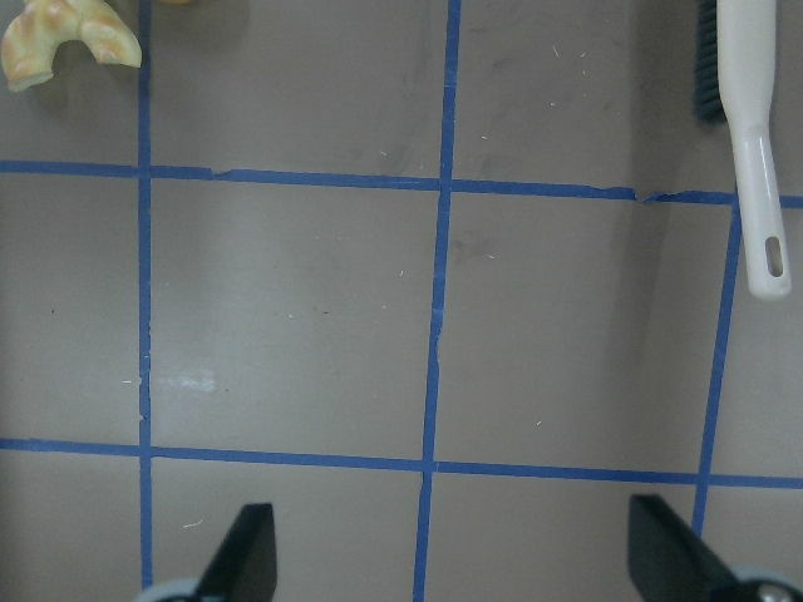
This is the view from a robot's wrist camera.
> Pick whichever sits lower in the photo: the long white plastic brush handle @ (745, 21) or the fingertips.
The fingertips are lower in the photo.
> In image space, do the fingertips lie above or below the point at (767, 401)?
In the picture, the fingertips are below the point at (767, 401).
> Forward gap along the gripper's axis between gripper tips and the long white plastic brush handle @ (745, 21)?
Counting only the direction the gripper points, the long white plastic brush handle @ (745, 21) is ahead of the jaw tips by 264 millimeters.
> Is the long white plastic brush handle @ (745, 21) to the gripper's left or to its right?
With respect to the fingers, the long white plastic brush handle @ (745, 21) is located on the right.
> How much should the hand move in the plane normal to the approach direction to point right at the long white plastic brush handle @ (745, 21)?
To center the long white plastic brush handle @ (745, 21) on the tool axis, the gripper moves 221 millimeters to the right and 225 millimeters up.
